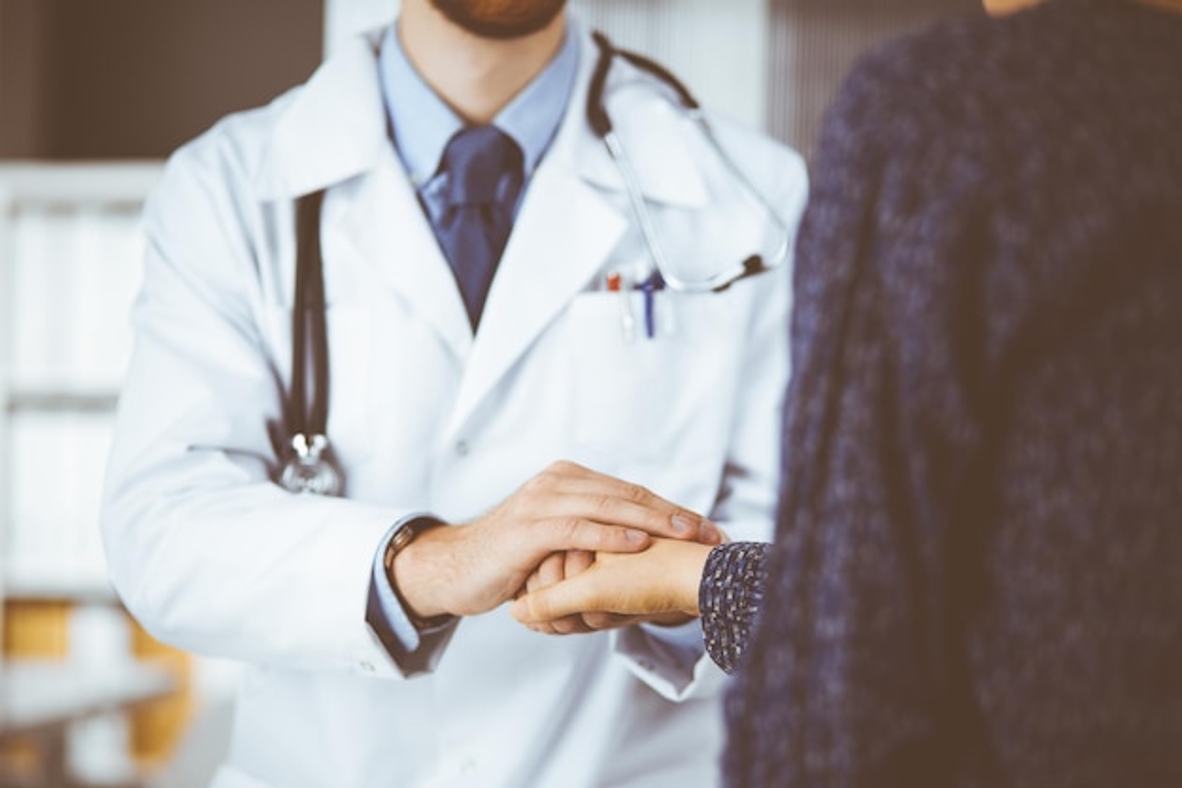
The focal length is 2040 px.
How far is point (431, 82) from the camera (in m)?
1.504
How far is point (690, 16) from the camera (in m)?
1.789
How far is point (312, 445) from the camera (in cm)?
140.6
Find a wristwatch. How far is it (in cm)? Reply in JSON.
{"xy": [389, 569], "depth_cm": 132.8}
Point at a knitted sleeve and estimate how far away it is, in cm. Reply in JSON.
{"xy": [731, 599], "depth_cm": 115.5}
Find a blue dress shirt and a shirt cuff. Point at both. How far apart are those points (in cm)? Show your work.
Blue dress shirt: pixel (429, 182), depth: about 149.0 cm
Shirt cuff: pixel (399, 620), depth: about 133.7 cm
Gap in the image plane: about 30.3 cm
Depth gap = 149.0 - 133.7 = 15.3 cm
Straight-line distance = sqrt(gap in the image plane^2 + depth gap^2) = sqrt(30.3^2 + 15.3^2) = 33.9 cm
